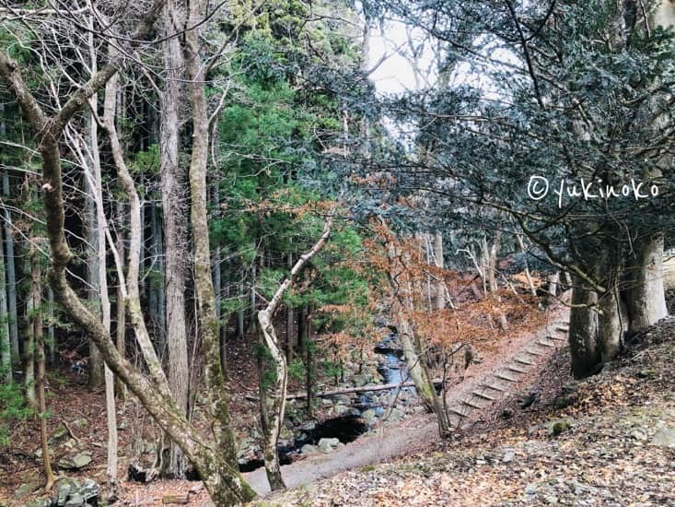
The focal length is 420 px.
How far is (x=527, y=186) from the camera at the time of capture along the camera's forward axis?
3965mm

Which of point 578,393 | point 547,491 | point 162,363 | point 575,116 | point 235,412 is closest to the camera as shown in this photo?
point 547,491

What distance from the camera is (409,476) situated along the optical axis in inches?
162

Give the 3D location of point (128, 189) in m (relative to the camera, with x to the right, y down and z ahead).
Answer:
(-2.74, -0.84, 5.53)

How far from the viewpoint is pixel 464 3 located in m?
3.88

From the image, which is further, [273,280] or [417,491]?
[273,280]

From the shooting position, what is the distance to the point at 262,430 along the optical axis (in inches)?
359

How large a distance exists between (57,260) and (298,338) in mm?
10143

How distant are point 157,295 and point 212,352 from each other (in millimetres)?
9122

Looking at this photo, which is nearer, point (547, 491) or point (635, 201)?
point (547, 491)

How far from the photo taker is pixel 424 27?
4.18 metres

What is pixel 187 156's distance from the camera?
9.59 m

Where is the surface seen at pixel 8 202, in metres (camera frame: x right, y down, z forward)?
(-6.54, -1.02, 8.38)

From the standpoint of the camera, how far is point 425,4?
397 cm

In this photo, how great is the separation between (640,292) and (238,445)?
826 cm

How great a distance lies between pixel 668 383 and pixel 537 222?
7.40 feet

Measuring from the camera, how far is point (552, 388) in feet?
25.0

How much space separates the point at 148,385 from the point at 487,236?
4.94 metres

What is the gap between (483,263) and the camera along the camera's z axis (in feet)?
41.7

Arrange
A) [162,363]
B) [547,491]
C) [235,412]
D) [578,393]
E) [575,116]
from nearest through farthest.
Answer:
[547,491]
[575,116]
[578,393]
[162,363]
[235,412]

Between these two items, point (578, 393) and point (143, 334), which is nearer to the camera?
point (143, 334)

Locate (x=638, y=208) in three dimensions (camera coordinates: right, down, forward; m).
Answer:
(2.95, -0.44, 4.12)

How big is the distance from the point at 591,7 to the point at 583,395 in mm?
4358
